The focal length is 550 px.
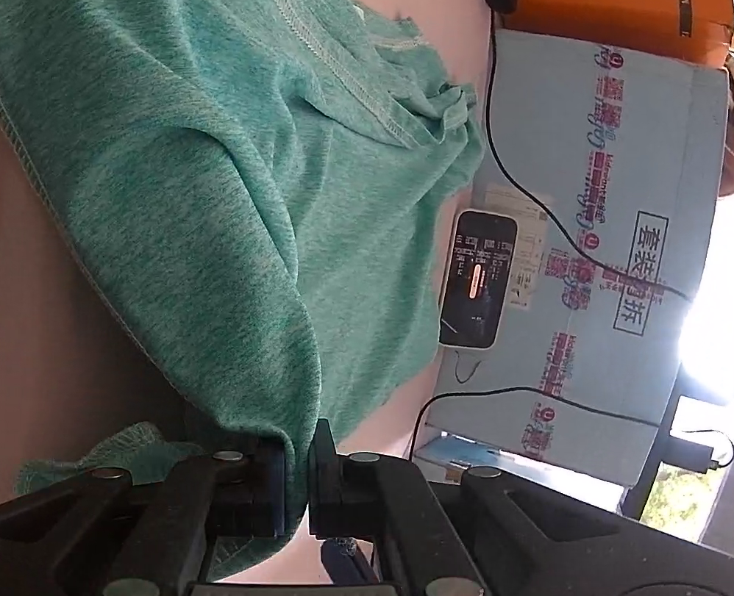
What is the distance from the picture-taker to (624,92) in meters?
0.514

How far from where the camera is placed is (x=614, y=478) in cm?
57.5

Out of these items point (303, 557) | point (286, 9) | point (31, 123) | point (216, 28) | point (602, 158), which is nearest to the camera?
point (31, 123)

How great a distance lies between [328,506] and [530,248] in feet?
1.748

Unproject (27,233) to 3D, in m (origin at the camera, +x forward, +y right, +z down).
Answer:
(0.134, -0.096, -0.019)

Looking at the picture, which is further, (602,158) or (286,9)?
(602,158)

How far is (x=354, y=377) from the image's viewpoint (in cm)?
38.7

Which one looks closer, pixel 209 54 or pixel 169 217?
pixel 169 217

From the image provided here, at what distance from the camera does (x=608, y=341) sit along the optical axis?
56.7 centimetres

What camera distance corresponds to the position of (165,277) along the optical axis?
0.127 metres

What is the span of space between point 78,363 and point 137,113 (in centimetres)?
8.8

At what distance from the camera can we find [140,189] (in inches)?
4.80

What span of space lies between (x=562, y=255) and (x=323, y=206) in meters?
0.379

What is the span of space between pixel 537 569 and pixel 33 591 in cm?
6.6

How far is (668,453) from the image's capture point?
59.2cm

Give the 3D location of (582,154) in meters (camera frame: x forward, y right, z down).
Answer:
(0.546, 0.235, -0.152)

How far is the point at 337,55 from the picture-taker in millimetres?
247

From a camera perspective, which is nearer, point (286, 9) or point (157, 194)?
point (157, 194)

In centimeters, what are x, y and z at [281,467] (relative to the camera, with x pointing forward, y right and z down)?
(10.9, -1.7, 3.5)

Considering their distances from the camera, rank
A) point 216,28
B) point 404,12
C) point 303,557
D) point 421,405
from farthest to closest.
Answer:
point 421,405 > point 303,557 > point 404,12 > point 216,28

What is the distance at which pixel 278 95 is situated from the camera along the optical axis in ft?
0.635

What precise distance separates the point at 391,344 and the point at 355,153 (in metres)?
0.167

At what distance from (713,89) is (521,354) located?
0.372 metres
